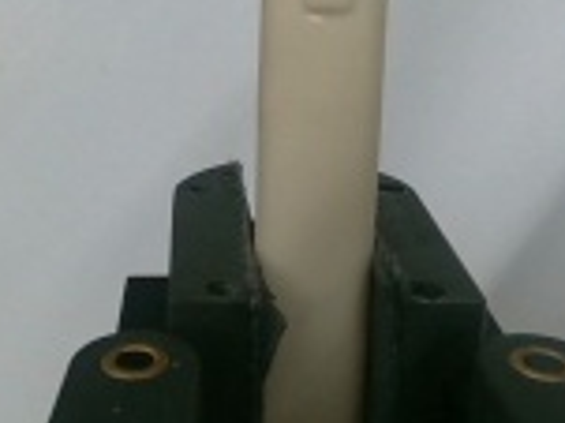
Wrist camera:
[request] In this image, which is closer: point (x=473, y=114) or point (x=218, y=245)? Return JSON.
[reply] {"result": "point (x=218, y=245)"}
[request] In this image, which is closer: point (x=499, y=121) or point (x=106, y=218)? Return JSON.
[reply] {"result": "point (x=499, y=121)"}
[request] In this image, which is closer: point (x=16, y=338) or point (x=361, y=350)? Return JSON.
[reply] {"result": "point (x=361, y=350)"}
[request] What depth would a depth sensor at the camera report for point (x=540, y=91) in millimeters? A rough figure will do. Return JSON.
[reply] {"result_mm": 217}
[request] Tell me the distance between point (x=16, y=338) and point (x=499, y=121). [millimeters] A rough figure will do. Return JSON.
[reply] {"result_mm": 153}
[request] How far from point (x=540, y=91) is point (x=473, y=114) in millimeters? A rough figure will do. Return JSON.
[reply] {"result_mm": 18}
